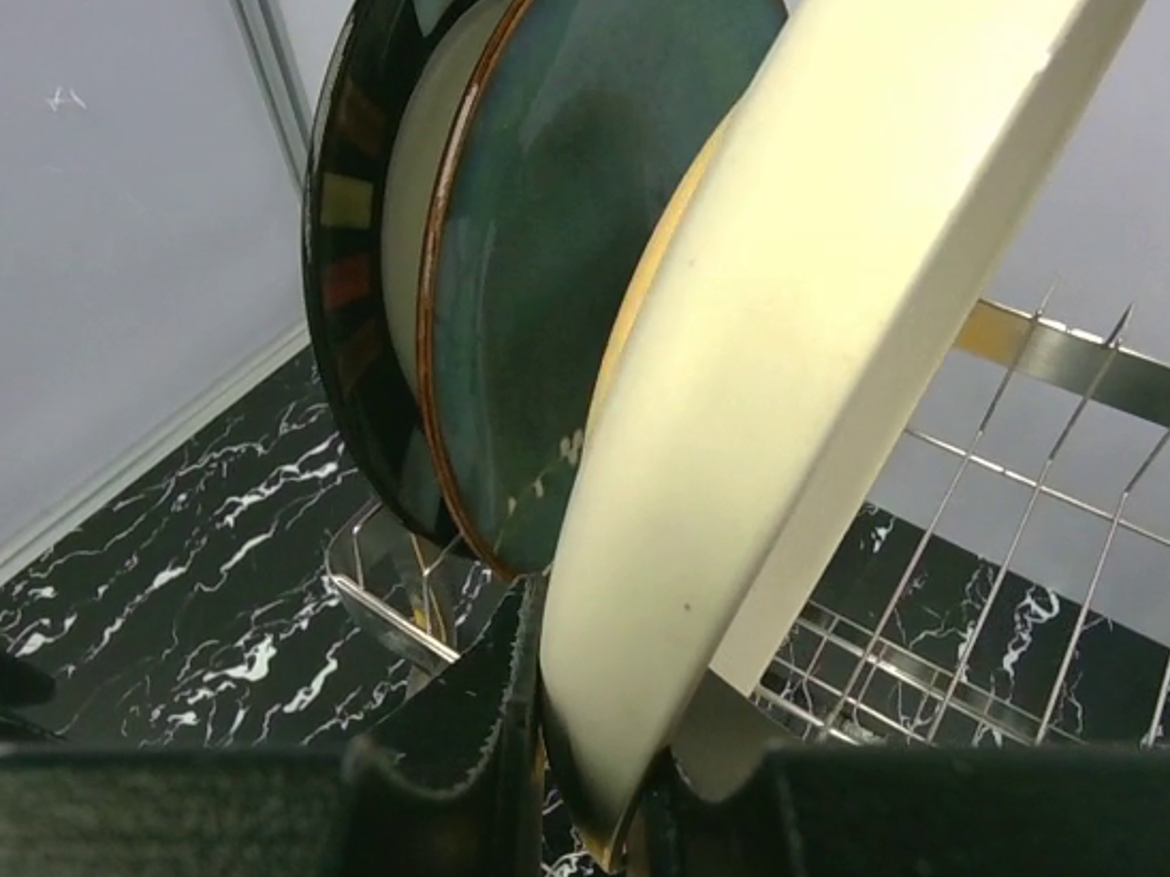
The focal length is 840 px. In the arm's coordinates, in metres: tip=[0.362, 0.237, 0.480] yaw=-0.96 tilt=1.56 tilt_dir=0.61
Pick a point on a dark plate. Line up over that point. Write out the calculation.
Dark plate: pixel (398, 22)
Spot straight below the gripper: below the picture
Offset right in the picture ≈ -0.044 m
Offset up in the picture ≈ 0.136 m
Picture right, in the arm's axes = (cos(yaw), sin(yaw)) = (cos(-0.96), sin(-0.96)) = (0.574, -0.819)
Picture up, in the arm's axes = (-sin(yaw), cos(yaw)) = (0.819, 0.574)
Move = offset right × picture right + offset up × picture up = -0.044 × (0.574, -0.819) + 0.136 × (0.819, 0.574) = (0.086, 0.114) m
New position = tip + move = (0.362, 0.237) + (0.086, 0.114) = (0.448, 0.351) m
Length of the move = √(0.086² + 0.114²) = 0.143 m
Lined up before moving (within 0.02 m)? 0.143 ≥ 0.02, so no
